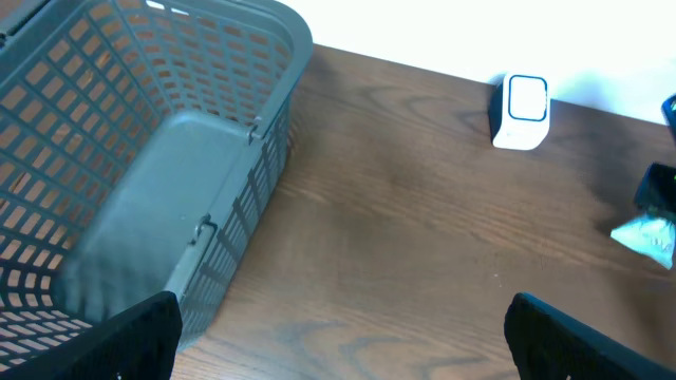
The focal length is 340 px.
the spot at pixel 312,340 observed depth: 504 millimetres.
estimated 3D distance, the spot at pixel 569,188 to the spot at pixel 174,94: 722 millimetres.
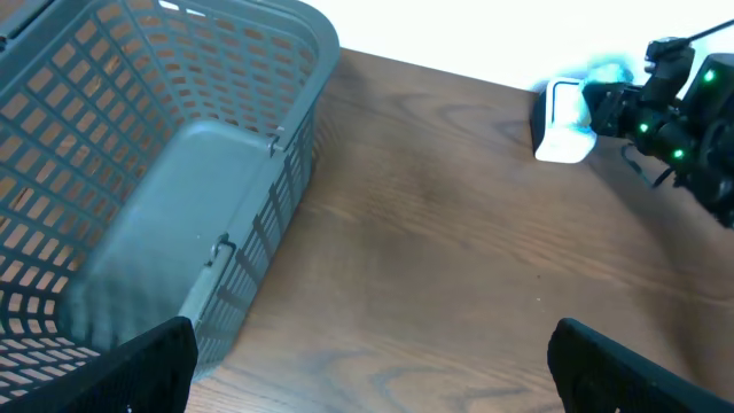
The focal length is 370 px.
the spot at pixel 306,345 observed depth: 513 millimetres.
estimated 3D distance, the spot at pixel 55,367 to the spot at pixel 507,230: 603 millimetres.
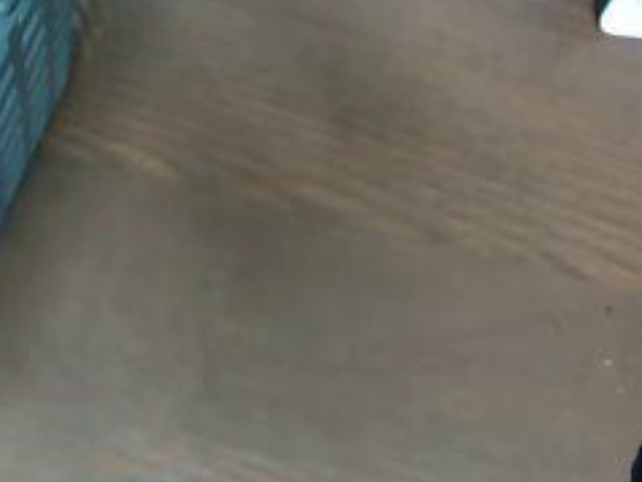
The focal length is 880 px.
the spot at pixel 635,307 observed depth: 617 millimetres.
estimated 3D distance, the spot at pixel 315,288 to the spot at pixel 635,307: 213 millimetres.
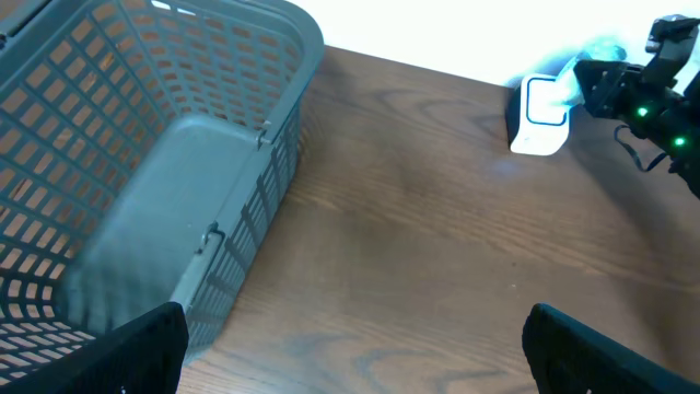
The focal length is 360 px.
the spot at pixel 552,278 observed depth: 570 millimetres.
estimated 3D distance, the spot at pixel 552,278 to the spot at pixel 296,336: 413 millimetres.
